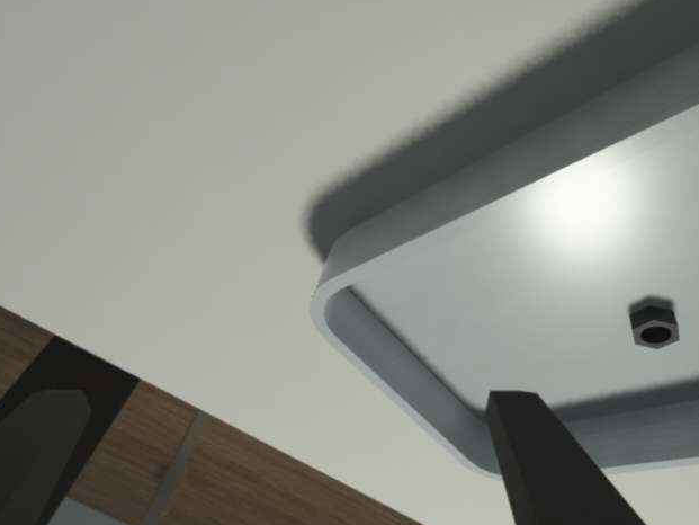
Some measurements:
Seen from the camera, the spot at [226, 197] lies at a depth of 0.18m.
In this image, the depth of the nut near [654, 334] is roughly 0.17m.
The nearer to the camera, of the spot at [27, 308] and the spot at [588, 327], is the spot at [588, 327].
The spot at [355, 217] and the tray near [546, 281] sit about 0.07m from each other.
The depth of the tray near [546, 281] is 0.17m.
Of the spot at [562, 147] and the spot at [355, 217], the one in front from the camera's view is the spot at [562, 147].
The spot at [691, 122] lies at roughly 0.10m from the camera.
